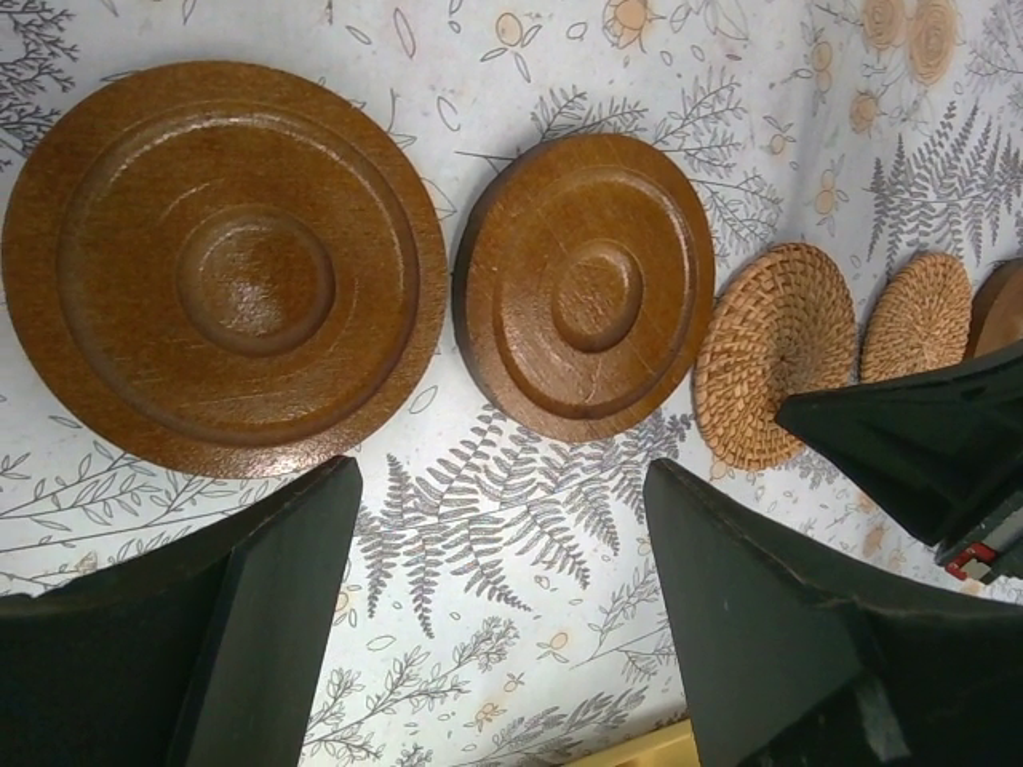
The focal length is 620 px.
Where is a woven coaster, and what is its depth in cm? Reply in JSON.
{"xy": [779, 342], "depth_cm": 28.3}
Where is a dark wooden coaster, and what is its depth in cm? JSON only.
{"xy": [226, 264], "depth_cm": 16.3}
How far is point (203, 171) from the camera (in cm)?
15.3
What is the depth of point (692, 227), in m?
0.233
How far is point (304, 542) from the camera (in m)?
0.109
